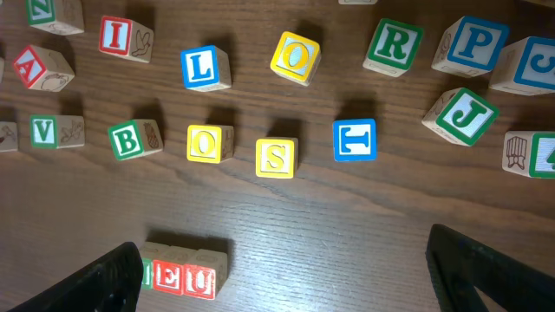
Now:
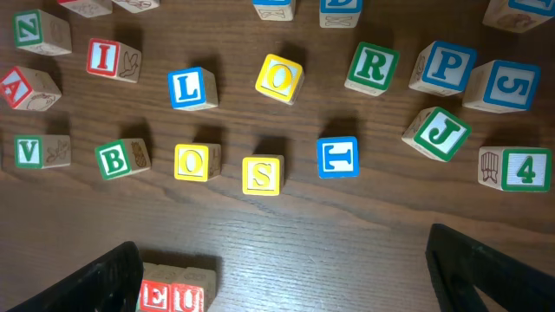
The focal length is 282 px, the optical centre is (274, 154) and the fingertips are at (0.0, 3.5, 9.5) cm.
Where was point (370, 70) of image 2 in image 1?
[392, 48]
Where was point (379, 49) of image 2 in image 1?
[402, 26]
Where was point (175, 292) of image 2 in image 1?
[187, 273]
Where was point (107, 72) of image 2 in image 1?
[120, 51]
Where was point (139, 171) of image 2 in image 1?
[151, 152]
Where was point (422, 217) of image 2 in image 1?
[441, 204]
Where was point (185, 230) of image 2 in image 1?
[197, 213]
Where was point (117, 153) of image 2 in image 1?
[130, 134]
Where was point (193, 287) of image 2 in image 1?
[205, 268]
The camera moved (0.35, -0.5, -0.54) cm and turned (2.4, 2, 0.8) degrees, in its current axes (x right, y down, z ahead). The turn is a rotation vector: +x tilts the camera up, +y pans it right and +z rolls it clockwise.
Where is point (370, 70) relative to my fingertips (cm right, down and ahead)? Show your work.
In image 1: (392, 48)
Lens distortion: small
Corrected for the turn = (392, 48) rotated by (-2.4, -2, -0.8) degrees = (378, 61)
Shift in y = 61 - 70 = -9 px, too small to triangulate
Depth ≈ 20.5 cm
Right of the camera = (x - centre x) · depth / focal length = (370 - 274) · 20.5 / 282 = 7.0 cm
Down from the camera = (y - centre y) · depth / focal length = (70 - 154) · 20.5 / 282 = -6.1 cm
Offset = (right, down, depth) - fingertips = (7.0, -6.1, 20.5) - (0.0, 3.5, 9.5) = (7.0, -9.6, 11.0) cm
Between the fingers? no
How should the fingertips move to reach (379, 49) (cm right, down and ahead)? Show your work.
In image 1: (402, 26)
Lens distortion: small
Corrected for the turn = (402, 26) rotated by (-2.4, -2, -0.8) degrees = (387, 40)
Shift in y = 40 - 49 = -9 px, too small to triangulate
Depth ≈ 20.3 cm
Right of the camera = (x - centre x) · depth / focal length = (379 - 274) · 20.3 / 282 = 7.6 cm
Down from the camera = (y - centre y) · depth / focal length = (49 - 154) · 20.3 / 282 = -7.6 cm
Offset = (right, down, depth) - fingertips = (7.6, -7.6, 20.3) - (0.0, 3.5, 9.5) = (7.6, -11.1, 10.8) cm
Between the fingers? no
